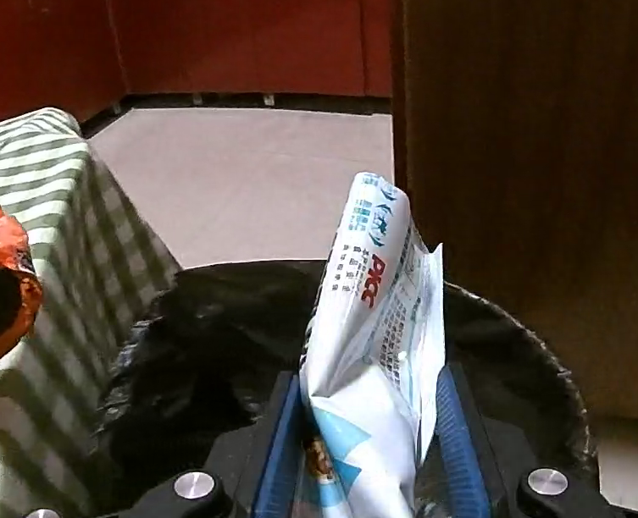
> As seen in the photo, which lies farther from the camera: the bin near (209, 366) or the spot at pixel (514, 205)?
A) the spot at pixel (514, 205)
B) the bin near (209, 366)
A
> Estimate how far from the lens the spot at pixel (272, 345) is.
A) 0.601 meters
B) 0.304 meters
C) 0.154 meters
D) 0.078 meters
B
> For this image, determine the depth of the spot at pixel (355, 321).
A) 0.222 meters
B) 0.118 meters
B
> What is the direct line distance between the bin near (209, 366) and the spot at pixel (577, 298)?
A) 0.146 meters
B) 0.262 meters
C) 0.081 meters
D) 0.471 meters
D
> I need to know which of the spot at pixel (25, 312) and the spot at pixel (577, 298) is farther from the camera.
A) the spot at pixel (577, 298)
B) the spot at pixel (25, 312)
A
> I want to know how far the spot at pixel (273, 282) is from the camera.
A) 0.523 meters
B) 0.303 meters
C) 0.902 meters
B
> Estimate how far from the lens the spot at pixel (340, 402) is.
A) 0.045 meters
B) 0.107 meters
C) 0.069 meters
B
